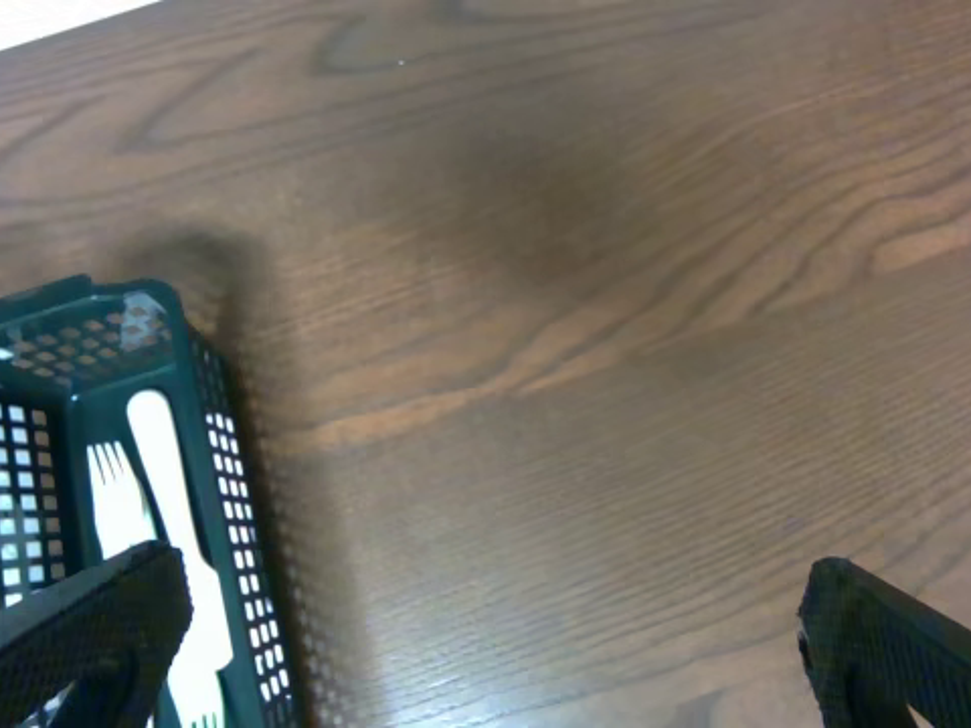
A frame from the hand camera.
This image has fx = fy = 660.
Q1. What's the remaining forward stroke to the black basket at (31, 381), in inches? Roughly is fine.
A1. Roughly 10 inches

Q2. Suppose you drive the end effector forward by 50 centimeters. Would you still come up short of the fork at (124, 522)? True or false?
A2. False

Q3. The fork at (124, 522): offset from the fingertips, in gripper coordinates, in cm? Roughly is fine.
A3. Left 20 centimeters, down 16 centimeters and forward 22 centimeters

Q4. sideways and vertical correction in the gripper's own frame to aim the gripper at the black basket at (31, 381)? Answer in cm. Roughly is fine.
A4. Left 25 centimeters and down 9 centimeters

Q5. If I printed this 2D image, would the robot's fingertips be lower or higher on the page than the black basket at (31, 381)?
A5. Lower

